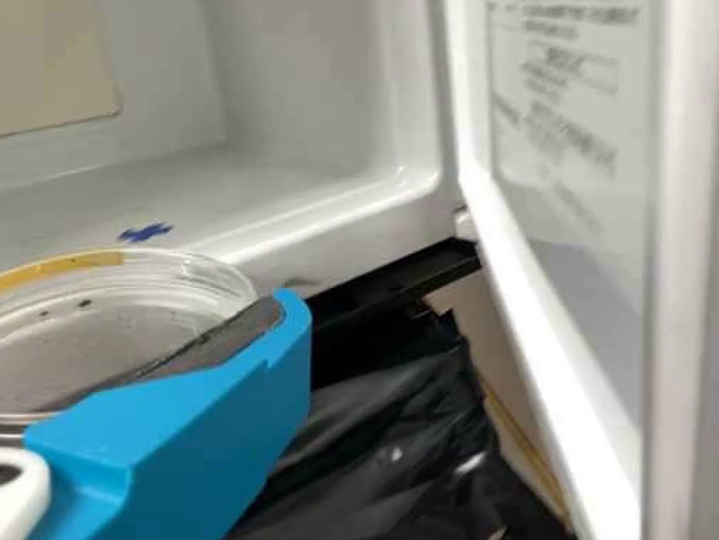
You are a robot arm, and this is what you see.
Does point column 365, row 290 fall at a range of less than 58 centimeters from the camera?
Yes.
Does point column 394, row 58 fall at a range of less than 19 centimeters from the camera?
No.
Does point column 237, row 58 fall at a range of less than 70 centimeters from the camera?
Yes.
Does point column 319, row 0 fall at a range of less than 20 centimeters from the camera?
No.
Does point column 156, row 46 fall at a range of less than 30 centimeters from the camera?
No.
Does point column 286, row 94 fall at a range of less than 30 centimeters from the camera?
No.
